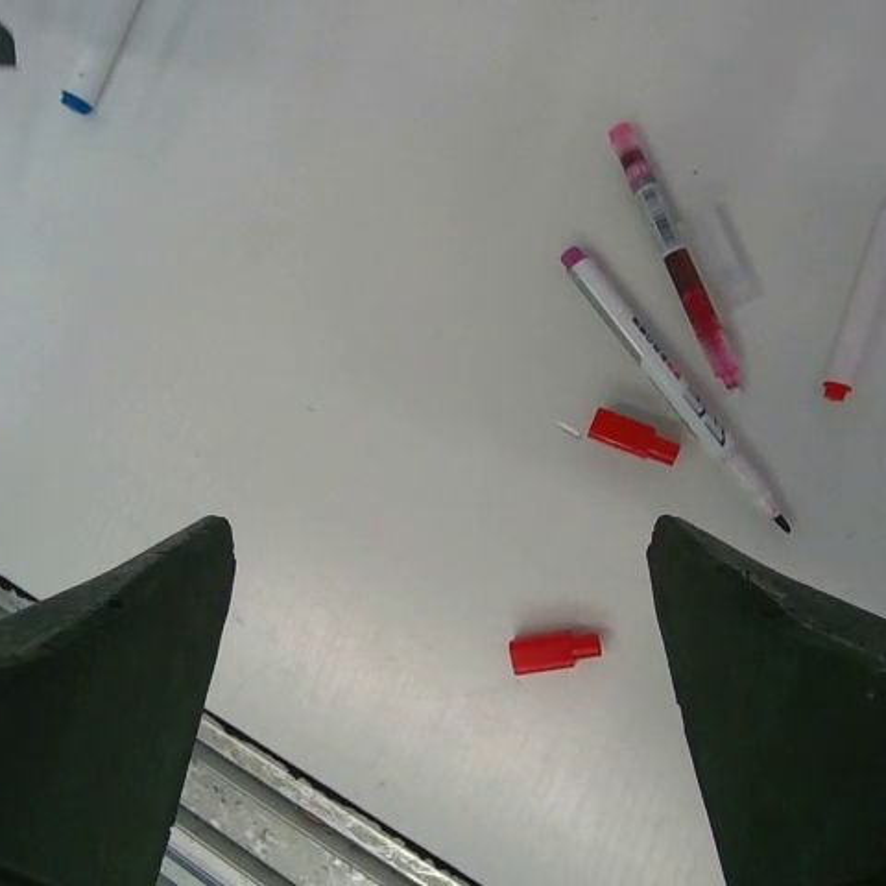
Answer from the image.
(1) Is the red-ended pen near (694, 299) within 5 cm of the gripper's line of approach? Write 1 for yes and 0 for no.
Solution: 0
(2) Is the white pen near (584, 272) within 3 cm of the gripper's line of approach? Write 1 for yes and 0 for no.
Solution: 0
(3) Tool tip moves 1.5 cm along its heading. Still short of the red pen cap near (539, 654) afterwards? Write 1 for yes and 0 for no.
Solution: 1
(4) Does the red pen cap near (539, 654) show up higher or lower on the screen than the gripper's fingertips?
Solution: lower
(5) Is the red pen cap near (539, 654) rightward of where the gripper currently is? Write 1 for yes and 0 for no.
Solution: 1
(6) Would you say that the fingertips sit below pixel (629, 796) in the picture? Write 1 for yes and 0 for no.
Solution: 0
